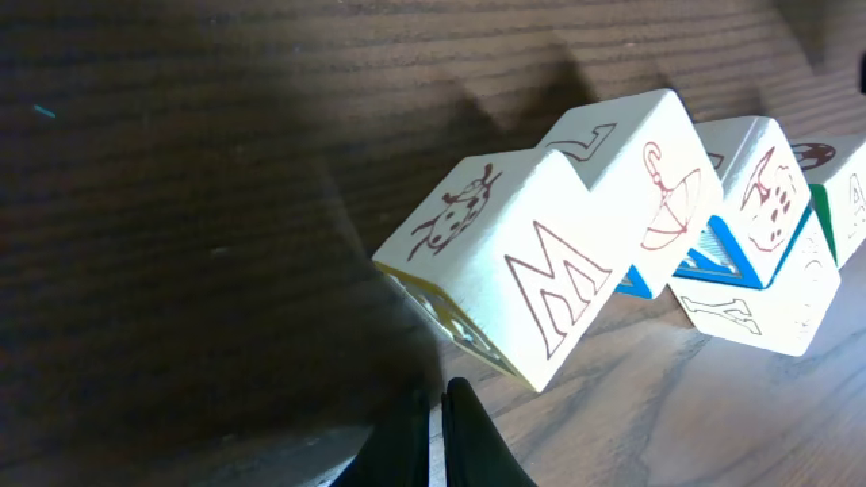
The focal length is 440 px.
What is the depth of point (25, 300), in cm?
6.4
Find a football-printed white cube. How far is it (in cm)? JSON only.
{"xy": [767, 318], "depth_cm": 12.0}
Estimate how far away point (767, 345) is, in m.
0.131
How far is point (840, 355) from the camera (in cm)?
20.8
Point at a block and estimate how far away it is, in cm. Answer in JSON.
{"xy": [627, 140], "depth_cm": 8.1}
